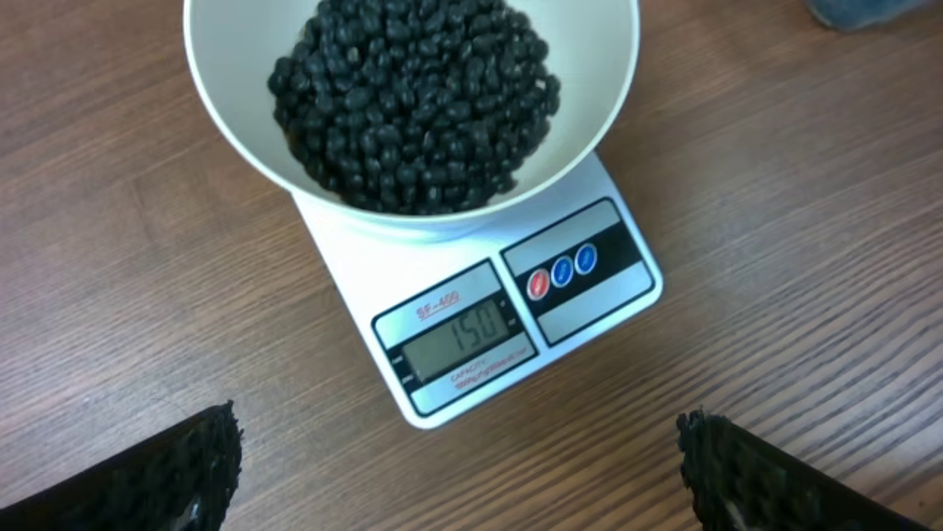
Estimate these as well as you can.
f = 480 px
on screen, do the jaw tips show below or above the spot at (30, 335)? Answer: The jaw tips appear below the spot at (30, 335) in the shot.
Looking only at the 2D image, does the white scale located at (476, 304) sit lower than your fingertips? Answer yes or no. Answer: No.
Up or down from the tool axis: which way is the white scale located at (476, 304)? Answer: Go down.
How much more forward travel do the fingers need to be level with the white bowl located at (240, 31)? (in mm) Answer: 152 mm along the approach axis.
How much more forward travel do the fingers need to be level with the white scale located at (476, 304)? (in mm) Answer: 138 mm along the approach axis.
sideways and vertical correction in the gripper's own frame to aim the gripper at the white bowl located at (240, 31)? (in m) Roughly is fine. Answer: Move the gripper 0.10 m to the left and 0.07 m up.
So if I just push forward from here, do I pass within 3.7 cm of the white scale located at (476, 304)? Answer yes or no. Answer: no
